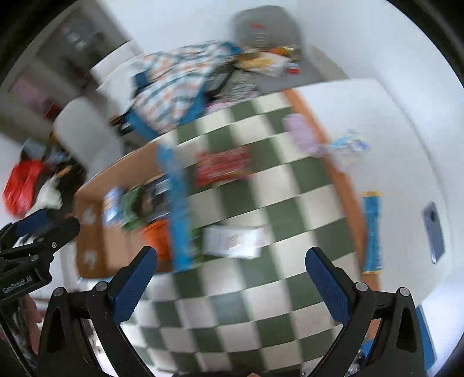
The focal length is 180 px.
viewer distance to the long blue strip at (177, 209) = 11 inches
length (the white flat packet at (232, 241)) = 5 inches
